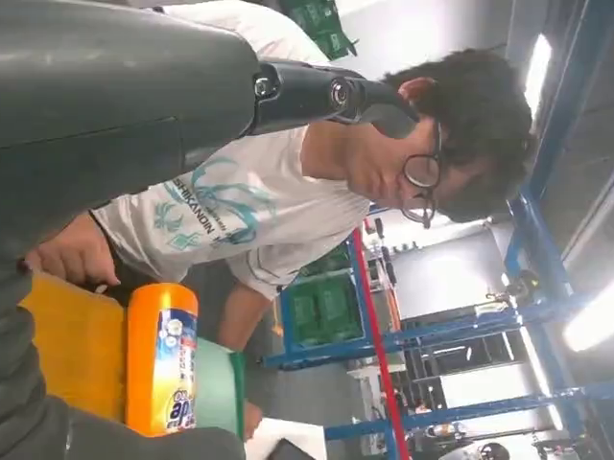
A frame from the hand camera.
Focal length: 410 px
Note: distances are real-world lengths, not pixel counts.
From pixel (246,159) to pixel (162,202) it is 5.9 inches.
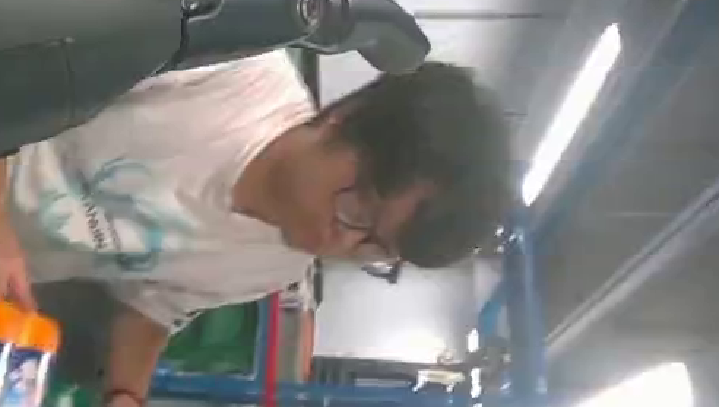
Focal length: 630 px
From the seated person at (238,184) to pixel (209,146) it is 2.2 inches.
